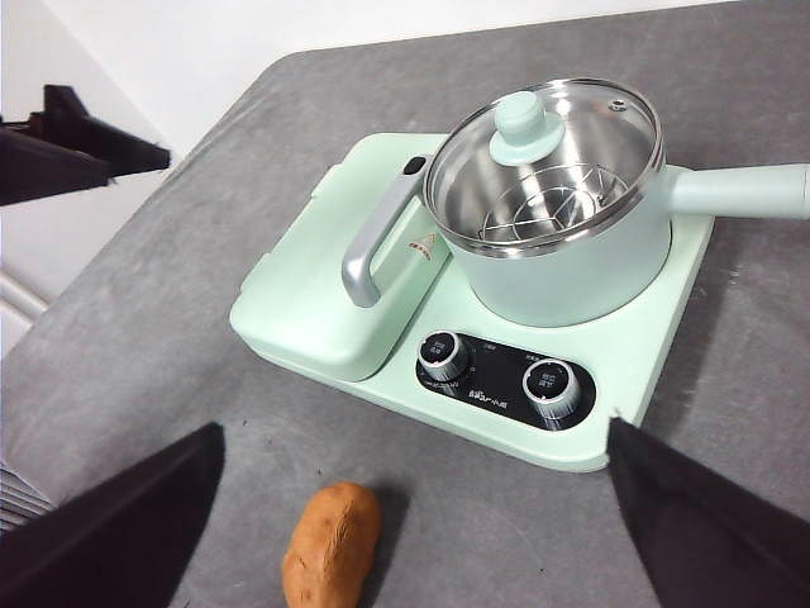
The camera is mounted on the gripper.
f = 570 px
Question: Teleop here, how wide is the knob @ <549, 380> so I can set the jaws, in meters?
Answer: 0.031

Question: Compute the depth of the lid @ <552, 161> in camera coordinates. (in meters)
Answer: 0.378

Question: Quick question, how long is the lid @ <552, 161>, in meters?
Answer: 0.152

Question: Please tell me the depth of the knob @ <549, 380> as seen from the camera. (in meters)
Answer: 0.361

